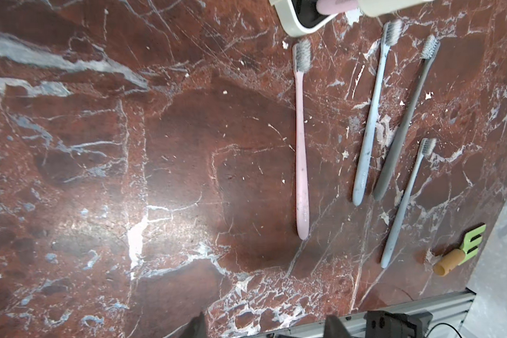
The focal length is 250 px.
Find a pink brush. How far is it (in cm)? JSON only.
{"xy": [302, 48], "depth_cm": 20.6}
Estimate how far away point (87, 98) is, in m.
0.16
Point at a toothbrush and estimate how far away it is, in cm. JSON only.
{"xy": [392, 29], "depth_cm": 24.6}
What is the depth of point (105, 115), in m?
0.17
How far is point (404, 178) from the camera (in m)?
0.35
